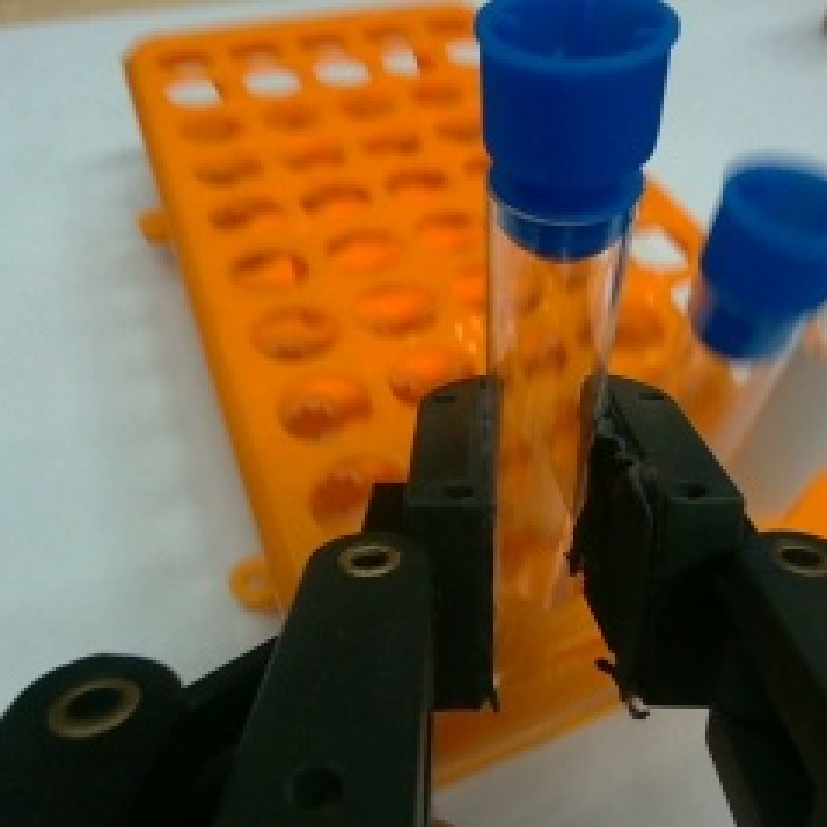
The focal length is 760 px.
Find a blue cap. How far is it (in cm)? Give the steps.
Position in the image: (793, 220)
Edges: (714, 226), (825, 297)
Apparent span = √((825 − 714)² + (297 − 226)²) = 132 px
Physical span ≈ 1.4 cm
Depth = focal length × physical span ÷ apparent span = 760 × 1.4 ÷ 132 = 8.1 cm
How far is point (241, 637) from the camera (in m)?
0.17
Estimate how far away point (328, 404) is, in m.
0.15
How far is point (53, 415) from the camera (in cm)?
20.6
